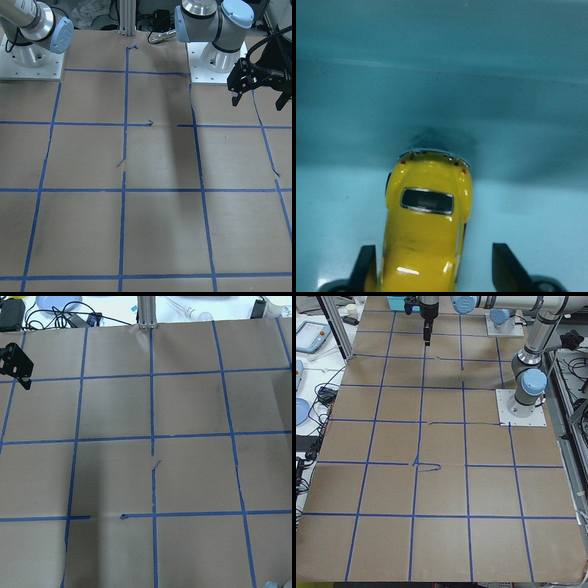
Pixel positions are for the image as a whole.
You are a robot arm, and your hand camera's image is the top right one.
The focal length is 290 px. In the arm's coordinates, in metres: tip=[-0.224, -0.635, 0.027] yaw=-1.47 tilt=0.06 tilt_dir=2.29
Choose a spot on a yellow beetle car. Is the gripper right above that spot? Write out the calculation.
Yellow beetle car: pixel (427, 241)
Spot straight below the gripper: (433, 260)
Error right in the image ≈ -0.003 m
Error up in the image ≈ 0.016 m
Image right, in the arm's axes = (cos(yaw), sin(yaw)) = (cos(-1.47), sin(-1.47)) = (0.101, -0.995)
Image up, in the arm's axes = (-sin(yaw), cos(yaw)) = (0.995, 0.101)
Move = error right × image right + error up × image up = -0.003 × (0.101, -0.995) + 0.016 × (0.995, 0.101) = (0.016, 0.005) m
Target = tip + move = (-0.224, -0.635) + (0.016, 0.005) = (-0.208, -0.630) m
Distance to move = √(0.016² + 0.005²) = 0.017 m
Lined up (within 0.02 m)? 0.017 < 0.02, so yes
